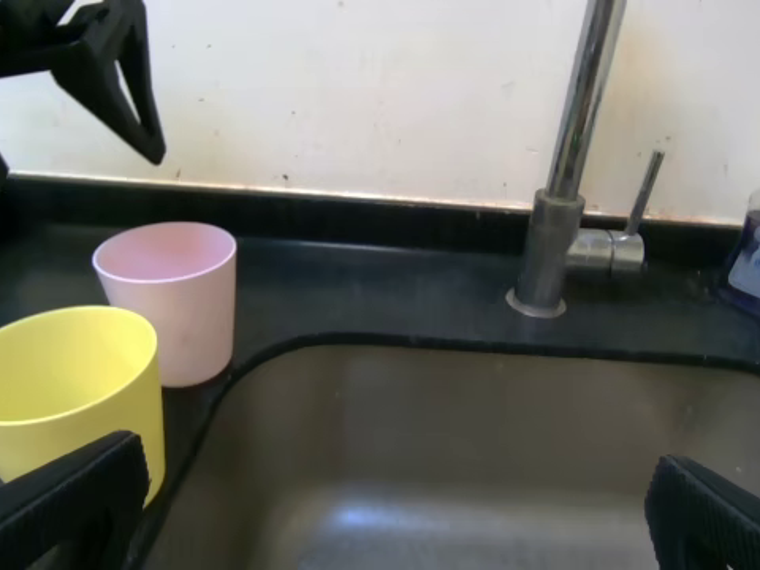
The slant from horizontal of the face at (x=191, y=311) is 85°.
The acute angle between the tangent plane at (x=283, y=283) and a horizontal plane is 0°.
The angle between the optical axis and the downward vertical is 58°.
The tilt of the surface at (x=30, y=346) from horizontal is 73°.
